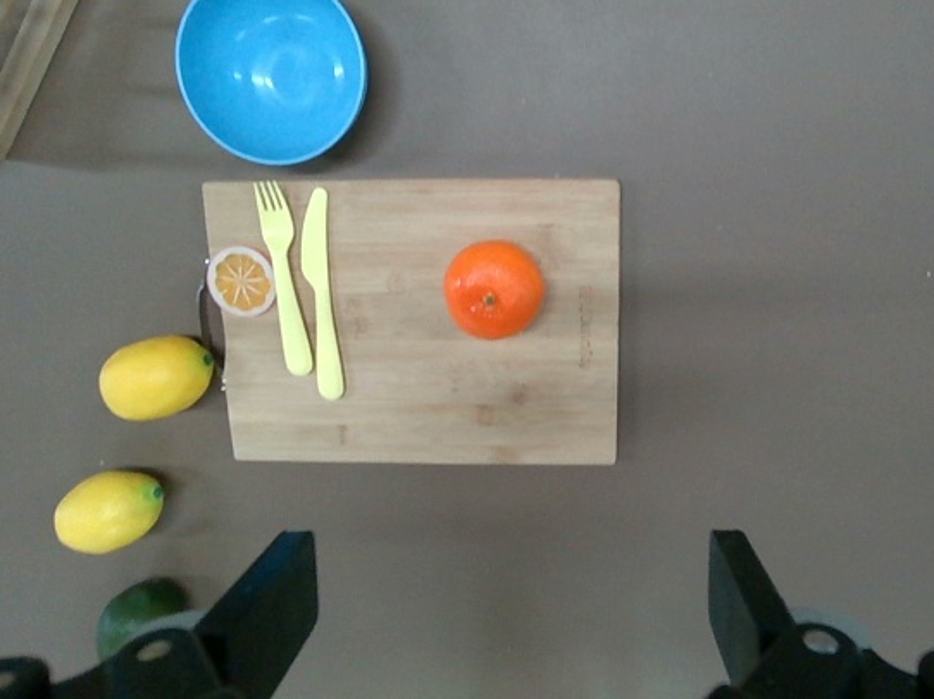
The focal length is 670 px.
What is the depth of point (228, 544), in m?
0.607
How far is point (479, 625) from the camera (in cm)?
61.7
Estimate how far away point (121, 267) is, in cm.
55.7
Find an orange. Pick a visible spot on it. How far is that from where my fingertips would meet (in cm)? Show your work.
Where the fingertips would meet: at (514, 545), depth ≈ 16.4 cm
Orange: at (495, 290), depth ≈ 48.4 cm
Ahead = object depth - fingertip depth = 48.4 - 16.4 = 32.0 cm
Right of the fingertips ≈ -3.4 cm
Down from the fingertips ≈ -6.4 cm
Straight-line distance = sqrt(ahead^2 + right^2 + down^2) = sqrt(32.0^2 + (-3.4)^2 + (-6.4)^2) = 32.8 cm
